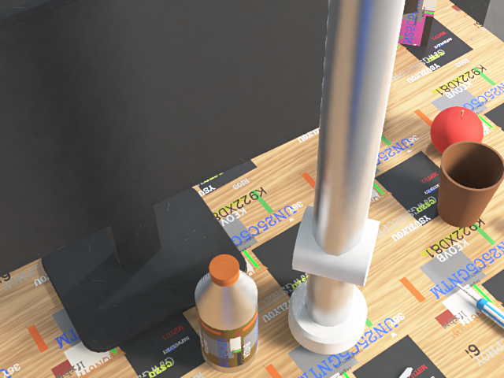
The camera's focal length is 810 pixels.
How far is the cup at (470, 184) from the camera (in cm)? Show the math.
Physical size ~ 11.0 cm
Edges: (468, 226), (474, 141)
Size in the image = sqrt((474 - 468)**2 + (226 - 141)**2) = 85 px
Depth = focal length * physical size / size in the image = 810 * 11.0 / 85 = 104.8 cm
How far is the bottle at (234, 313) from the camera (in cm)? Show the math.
Physical size ~ 6.3 cm
Edges: (197, 314), (257, 313)
Size in the image = sqrt((257 - 197)**2 + (314 - 313)**2) = 60 px
Depth = focal length * physical size / size in the image = 810 * 6.3 / 60 = 85.0 cm
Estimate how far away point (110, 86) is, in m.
0.762
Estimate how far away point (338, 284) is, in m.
0.848
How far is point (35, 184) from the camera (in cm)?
80.1
